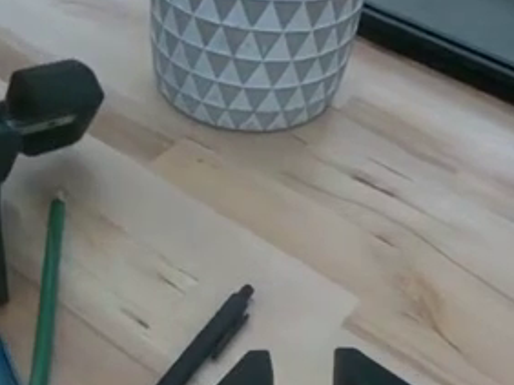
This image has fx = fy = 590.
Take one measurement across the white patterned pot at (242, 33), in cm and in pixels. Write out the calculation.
True span ≈ 12.4 cm
Edges: (152, 33), (354, 33)
Apparent span = 354 - 152 = 202 px
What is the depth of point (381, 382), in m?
0.089
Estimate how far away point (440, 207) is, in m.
0.355
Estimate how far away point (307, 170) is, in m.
0.366
